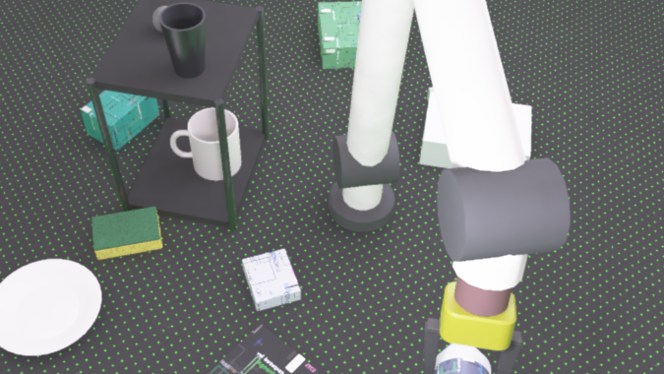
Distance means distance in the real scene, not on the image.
The straight-line distance between point (x=106, y=79) and point (x=354, y=5) is 0.7 m.
The camera sees the mug seen at (x=210, y=151) at a depth of 1.3 m.
As far as I can tell, the plate seen at (x=43, y=307) is 1.2 m from the camera.
The plate seen at (x=43, y=307) and the mug seen at (x=210, y=151) are 0.4 m apart.
From the lens, point (x=106, y=79) is about 1.2 m away.
Of the two, point (x=91, y=221) and point (x=419, y=56), the farther is point (x=419, y=56).
From point (x=419, y=56) to point (x=91, y=221) it is 0.8 m.
Point (x=43, y=324) appears at a camera distance of 1.2 m.
